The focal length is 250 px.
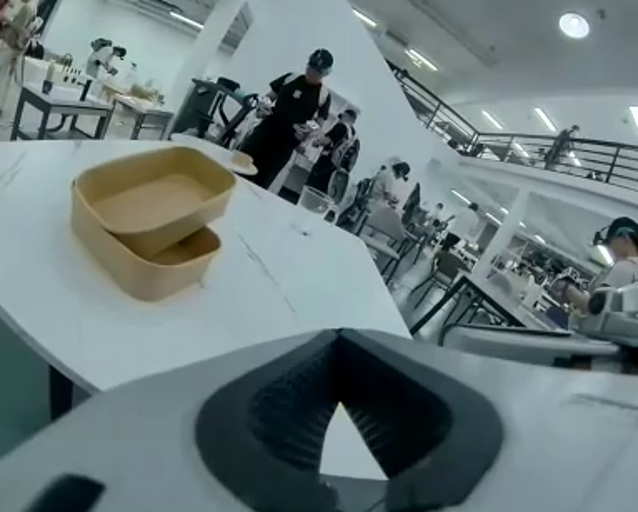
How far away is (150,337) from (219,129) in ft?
9.11

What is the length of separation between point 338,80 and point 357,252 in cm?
419.3

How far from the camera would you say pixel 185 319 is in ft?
0.78

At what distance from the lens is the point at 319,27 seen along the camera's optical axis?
3.27 meters

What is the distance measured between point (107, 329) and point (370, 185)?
348.2 cm

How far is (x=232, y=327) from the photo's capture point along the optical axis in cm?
26.5

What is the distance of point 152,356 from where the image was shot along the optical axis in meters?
0.19

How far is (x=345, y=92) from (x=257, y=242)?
14.269ft

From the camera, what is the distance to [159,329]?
211 millimetres

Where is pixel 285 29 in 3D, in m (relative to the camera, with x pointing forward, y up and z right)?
(3.214, 3.806, -0.621)

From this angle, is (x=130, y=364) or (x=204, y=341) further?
(x=204, y=341)

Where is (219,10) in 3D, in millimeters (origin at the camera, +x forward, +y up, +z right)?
(2292, 3207, -1417)

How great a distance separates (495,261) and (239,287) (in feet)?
17.13

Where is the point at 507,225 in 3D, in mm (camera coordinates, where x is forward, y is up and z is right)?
(4099, 456, 3590)

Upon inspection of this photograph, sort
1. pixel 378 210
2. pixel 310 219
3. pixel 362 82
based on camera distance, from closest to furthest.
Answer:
pixel 310 219 → pixel 378 210 → pixel 362 82

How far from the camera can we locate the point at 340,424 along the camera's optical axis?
0.23m

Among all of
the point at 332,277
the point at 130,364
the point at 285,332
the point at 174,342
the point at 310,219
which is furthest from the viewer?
the point at 310,219

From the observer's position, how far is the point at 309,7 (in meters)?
3.10

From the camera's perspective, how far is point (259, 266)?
1.307 feet

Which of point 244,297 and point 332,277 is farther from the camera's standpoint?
point 332,277

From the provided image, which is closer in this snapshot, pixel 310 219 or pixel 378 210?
pixel 310 219

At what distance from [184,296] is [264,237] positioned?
250 millimetres

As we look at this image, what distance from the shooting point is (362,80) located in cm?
373.1
